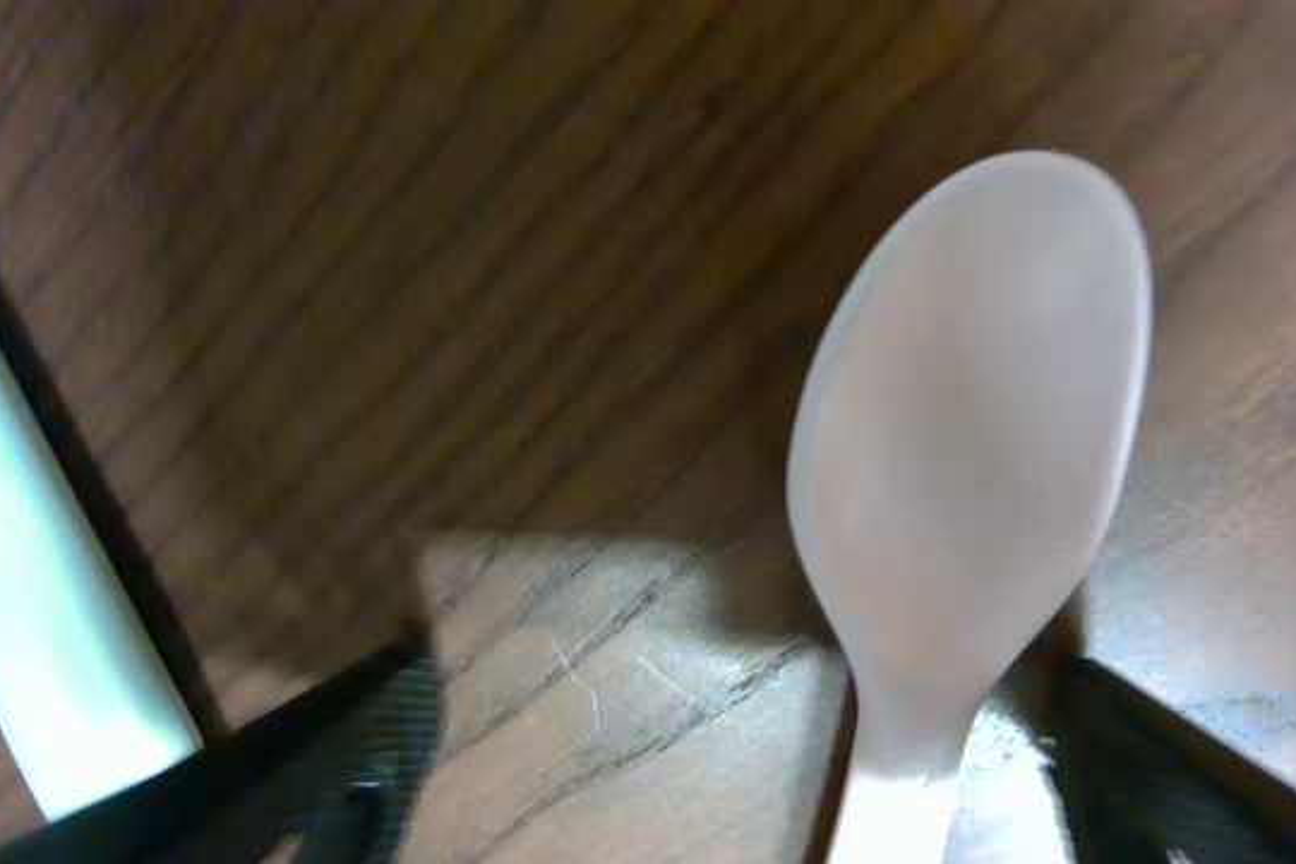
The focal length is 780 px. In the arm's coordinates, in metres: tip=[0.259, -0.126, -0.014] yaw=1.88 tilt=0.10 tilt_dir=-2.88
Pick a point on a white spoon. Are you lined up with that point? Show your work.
White spoon: at (973, 457)
Spot straight below the gripper: (735, 710)
Gap right in the picture ≈ 0.023 m
Gap up in the picture ≈ 0.036 m
Picture right, in the arm's axes = (cos(yaw), sin(yaw)) = (cos(1.88), sin(1.88)) = (-0.304, 0.953)
Picture up, in the arm's axes = (-sin(yaw), cos(yaw)) = (-0.953, -0.304)
Move = gap right × picture right + gap up × picture up = 0.023 × (-0.304, 0.953) + 0.036 × (-0.953, -0.304) = (-0.041, 0.011) m
Goal = tip + move = (0.259, -0.126) + (-0.041, 0.011) = (0.218, -0.115) m
Length of the move = √((-0.041)² + 0.011²) = 0.042 m
Lined up (within 0.02 m)? 0.042 ≥ 0.02, so no
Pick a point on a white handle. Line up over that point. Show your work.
White handle: at (63, 598)
Spot straight below the gripper: (735, 710)
Gap right in the picture ≈ -0.078 m
Gap up in the picture ≈ 0.016 m
Picture right, in the arm's axes = (cos(yaw), sin(yaw)) = (cos(1.88), sin(1.88)) = (-0.304, 0.953)
Picture up, in the arm's axes = (-sin(yaw), cos(yaw)) = (-0.953, -0.304)
Move = gap right × picture right + gap up × picture up = -0.078 × (-0.304, 0.953) + 0.016 × (-0.953, -0.304) = (0.008, -0.079) m
Goal = tip + move = (0.259, -0.126) + (0.008, -0.079) = (0.267, -0.205) m
Length of the move = √(0.008² + (-0.079)²) = 0.079 m
Lined up before the move (within 0.02 m)? 0.079 ≥ 0.02, so no
